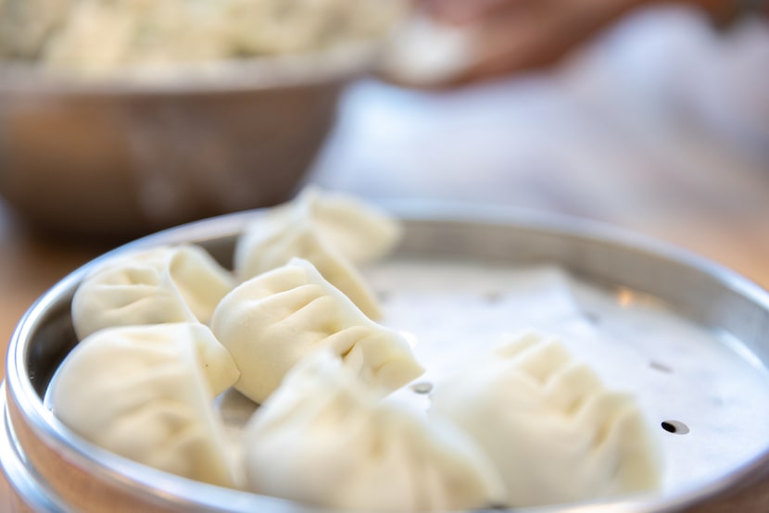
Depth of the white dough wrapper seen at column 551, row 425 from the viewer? approx. 36.3cm
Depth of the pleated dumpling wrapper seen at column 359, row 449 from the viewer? approx. 34.2cm
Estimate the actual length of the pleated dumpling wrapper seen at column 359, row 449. approx. 6.9cm
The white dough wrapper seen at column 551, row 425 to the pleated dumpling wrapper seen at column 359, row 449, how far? approx. 5.8cm
